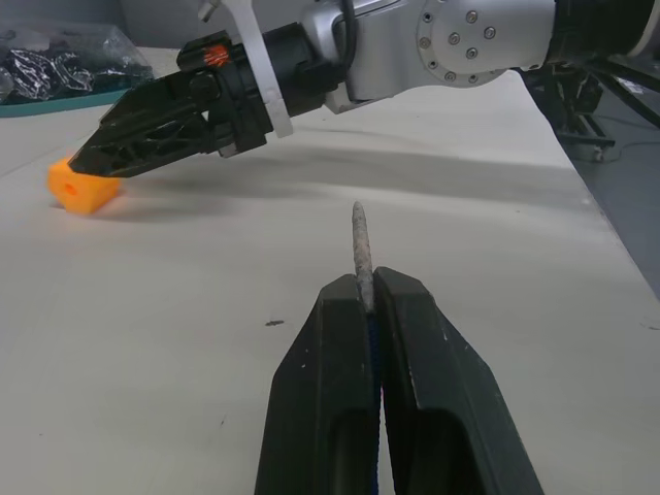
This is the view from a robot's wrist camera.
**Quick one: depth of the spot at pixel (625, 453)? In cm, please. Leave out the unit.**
12.6

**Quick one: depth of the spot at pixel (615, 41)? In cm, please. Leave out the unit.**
20.5

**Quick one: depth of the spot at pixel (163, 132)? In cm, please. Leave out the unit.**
21.4

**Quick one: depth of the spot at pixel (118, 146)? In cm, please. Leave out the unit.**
21.5

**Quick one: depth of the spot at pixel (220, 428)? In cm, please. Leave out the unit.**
13.1

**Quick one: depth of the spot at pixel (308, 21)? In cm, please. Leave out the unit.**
21.0

